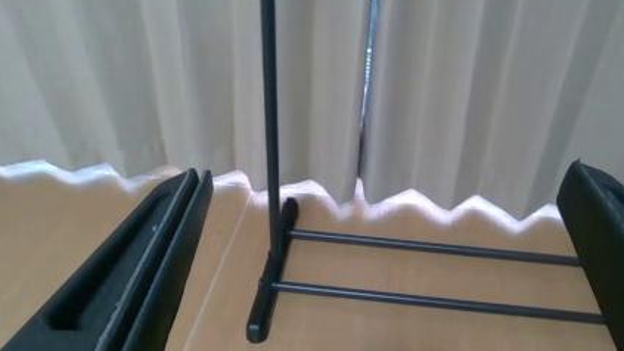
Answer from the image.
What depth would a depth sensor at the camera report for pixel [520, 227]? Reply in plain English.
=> The distance from the camera to pixel [520, 227] is 1.17 meters.
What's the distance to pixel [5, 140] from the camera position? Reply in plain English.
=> Looking through the camera, pixel [5, 140] is about 1.36 meters away.
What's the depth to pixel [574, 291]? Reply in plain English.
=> Pixel [574, 291] is at a depth of 1.00 meters.
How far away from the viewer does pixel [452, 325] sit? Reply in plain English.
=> Relative to the camera, pixel [452, 325] sits at a depth of 0.93 meters.
